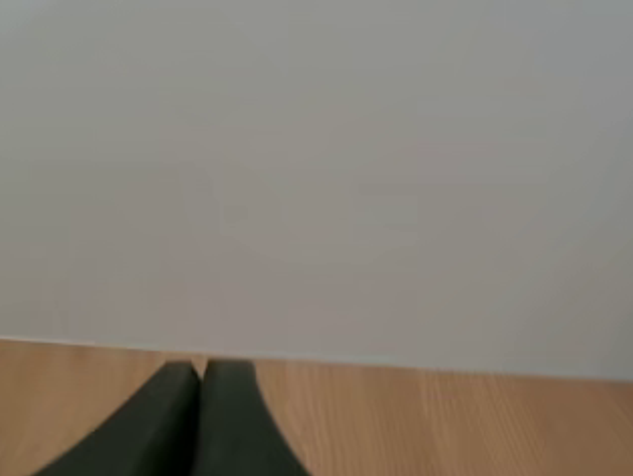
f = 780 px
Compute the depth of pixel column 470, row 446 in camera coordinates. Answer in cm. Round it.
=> It's roughly 44 centimetres from the lens.
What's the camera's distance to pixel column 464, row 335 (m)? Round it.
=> 0.51 metres, roughly.
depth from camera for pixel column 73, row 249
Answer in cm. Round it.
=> Roughly 48 centimetres.
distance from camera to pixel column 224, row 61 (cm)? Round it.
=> Looks like 44 centimetres.
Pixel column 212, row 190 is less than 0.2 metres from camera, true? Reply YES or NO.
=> NO
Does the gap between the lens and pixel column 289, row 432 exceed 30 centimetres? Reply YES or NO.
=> YES
